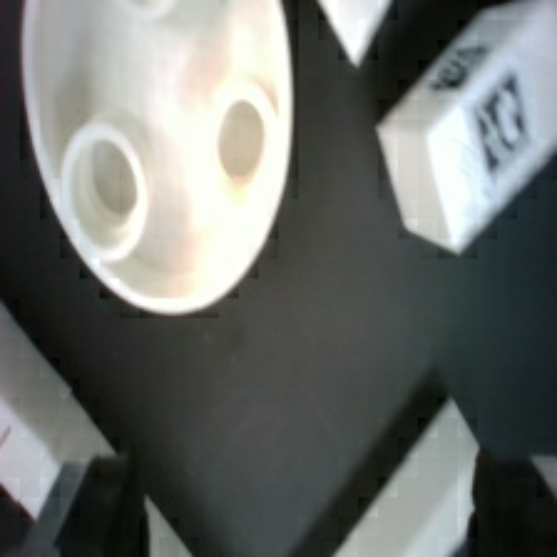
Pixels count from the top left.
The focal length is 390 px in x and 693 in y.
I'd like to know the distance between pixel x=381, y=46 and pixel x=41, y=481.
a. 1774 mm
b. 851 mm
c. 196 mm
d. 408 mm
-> c
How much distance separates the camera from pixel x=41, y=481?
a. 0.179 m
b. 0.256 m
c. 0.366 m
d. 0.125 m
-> a
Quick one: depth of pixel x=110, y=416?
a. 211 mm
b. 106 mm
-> a
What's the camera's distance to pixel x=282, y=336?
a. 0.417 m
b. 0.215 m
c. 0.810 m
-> b
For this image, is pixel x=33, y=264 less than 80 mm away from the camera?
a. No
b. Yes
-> a
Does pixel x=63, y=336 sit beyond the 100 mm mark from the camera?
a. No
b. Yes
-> b
